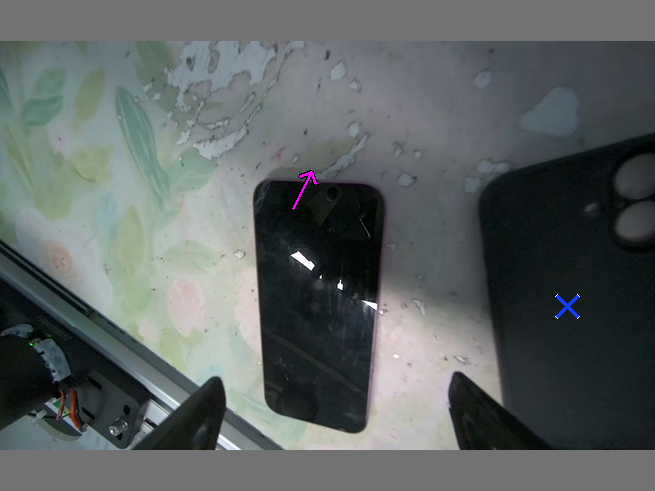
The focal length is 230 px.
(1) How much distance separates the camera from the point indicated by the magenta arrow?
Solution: around 4.9 inches
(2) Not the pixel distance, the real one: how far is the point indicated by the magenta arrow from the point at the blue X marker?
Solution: around 5.5 inches
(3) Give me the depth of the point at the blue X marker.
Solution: around 4.4 inches
